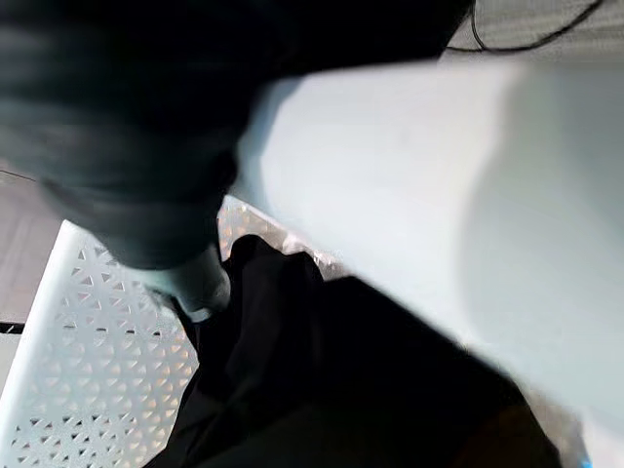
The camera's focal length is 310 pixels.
- Can you tell how far the spot at pixel (x=255, y=105) is from the camera?
- roughly 7.3 cm
- How far is the spot at pixel (x=255, y=105) from the spot at pixel (x=398, y=242)?
- roughly 4.6 cm
- Kindly provide the distance between the spot at pixel (x=338, y=214) and the spot at pixel (x=156, y=275).
- roughly 5.4 cm
- For this photo, is the spot at pixel (x=336, y=147) or the spot at pixel (x=277, y=205) closer to the camera?
- the spot at pixel (x=336, y=147)
- Now find how far the spot at pixel (x=277, y=205) is from the spot at pixel (x=336, y=147).
- roughly 2.9 cm
- Between the spot at pixel (x=398, y=242) and the spot at pixel (x=210, y=59), which is further from where the shot was taken?
- the spot at pixel (x=398, y=242)
